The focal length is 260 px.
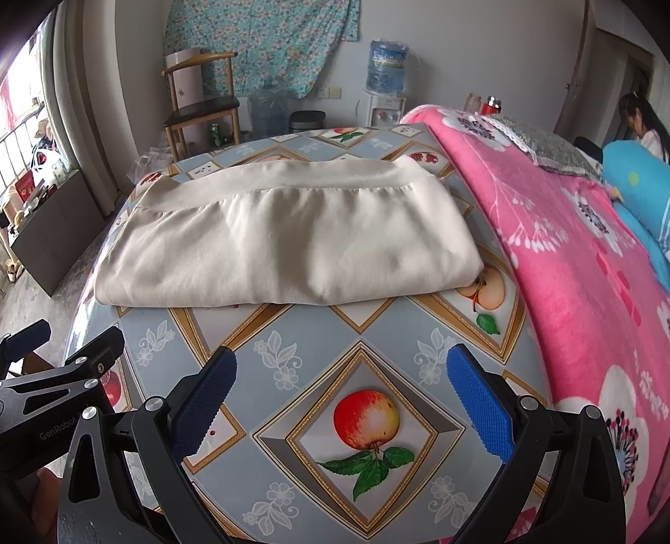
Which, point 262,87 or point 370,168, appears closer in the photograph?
point 370,168

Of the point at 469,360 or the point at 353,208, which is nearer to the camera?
the point at 469,360

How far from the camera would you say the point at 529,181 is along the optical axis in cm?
45.7

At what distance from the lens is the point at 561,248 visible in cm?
30.9

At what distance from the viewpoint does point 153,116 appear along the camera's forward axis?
1.220 metres

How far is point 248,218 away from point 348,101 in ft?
6.156

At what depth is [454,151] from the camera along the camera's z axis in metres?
0.516

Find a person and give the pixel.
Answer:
(646, 125)

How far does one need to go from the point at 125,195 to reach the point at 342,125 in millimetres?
1670

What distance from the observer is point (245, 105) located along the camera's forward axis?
1.521 meters

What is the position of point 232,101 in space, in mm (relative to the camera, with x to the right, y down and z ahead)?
(-560, -920, 1116)

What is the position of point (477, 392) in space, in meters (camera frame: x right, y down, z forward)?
(0.051, 0.043, 0.076)

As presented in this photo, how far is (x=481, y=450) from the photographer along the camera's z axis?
6.81 inches

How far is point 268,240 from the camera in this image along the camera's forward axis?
272mm

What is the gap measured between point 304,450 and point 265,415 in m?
0.045

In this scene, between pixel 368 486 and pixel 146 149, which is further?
pixel 146 149

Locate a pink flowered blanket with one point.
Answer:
[570, 261]

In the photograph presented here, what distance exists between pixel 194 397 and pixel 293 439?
15.7 centimetres

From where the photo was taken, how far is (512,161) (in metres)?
0.508
